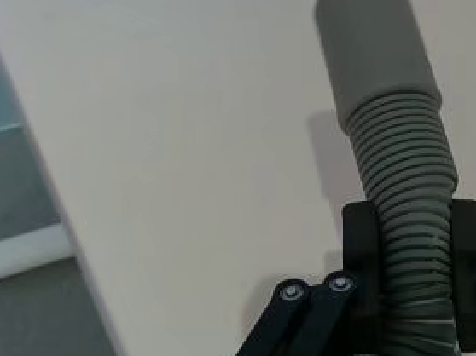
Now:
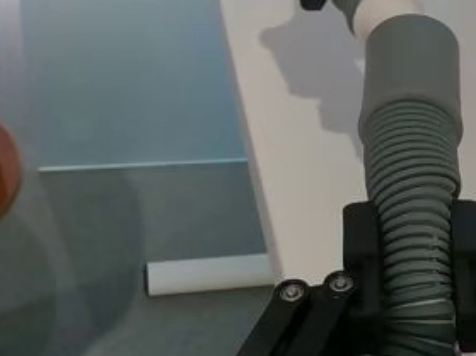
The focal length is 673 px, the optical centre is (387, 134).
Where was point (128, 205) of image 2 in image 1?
out of view
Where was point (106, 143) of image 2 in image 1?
out of view
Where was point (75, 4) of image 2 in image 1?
out of view
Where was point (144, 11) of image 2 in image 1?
out of view
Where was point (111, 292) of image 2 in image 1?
out of view
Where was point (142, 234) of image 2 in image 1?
out of view
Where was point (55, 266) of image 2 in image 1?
out of view
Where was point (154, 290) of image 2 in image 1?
out of view
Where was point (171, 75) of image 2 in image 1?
out of view
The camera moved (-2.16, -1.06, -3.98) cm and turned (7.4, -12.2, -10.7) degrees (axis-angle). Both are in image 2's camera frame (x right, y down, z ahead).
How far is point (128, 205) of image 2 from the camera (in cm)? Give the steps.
Same point in image 1: out of view, so can't triangulate
Depth by eye ≈ 123.3 cm
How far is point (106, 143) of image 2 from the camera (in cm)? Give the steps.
Same point in image 1: out of view, so can't triangulate
Depth by eye ≈ 124.5 cm
